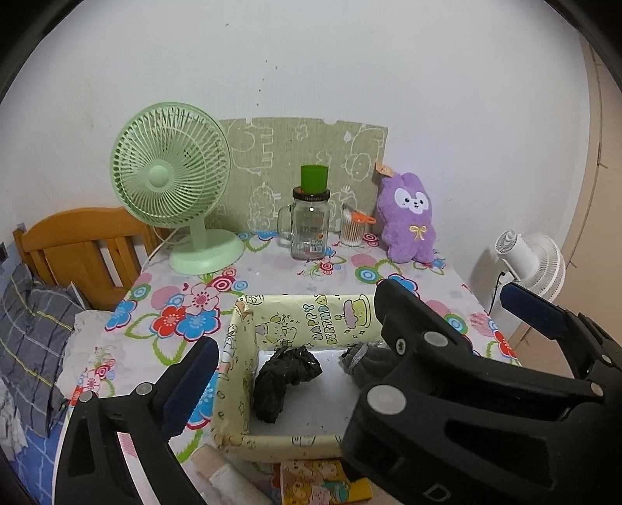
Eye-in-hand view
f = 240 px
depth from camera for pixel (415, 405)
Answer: It's about 0.040 metres away.
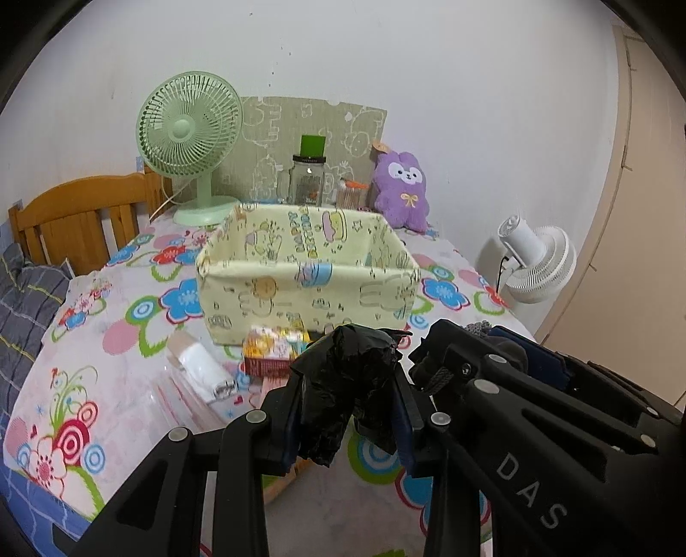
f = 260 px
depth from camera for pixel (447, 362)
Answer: It's about 0.102 metres away.
